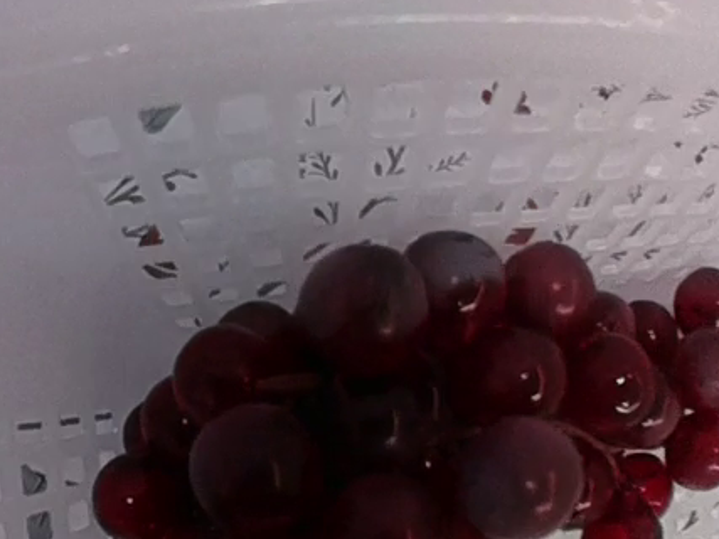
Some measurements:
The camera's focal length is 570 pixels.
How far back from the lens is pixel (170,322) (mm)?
around 152 mm
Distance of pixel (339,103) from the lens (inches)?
around 6.7 in
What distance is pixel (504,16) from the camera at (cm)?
around 18.6 cm
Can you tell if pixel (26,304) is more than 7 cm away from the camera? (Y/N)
Y
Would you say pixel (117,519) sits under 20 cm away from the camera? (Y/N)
Y
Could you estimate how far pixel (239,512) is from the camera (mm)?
around 78 mm
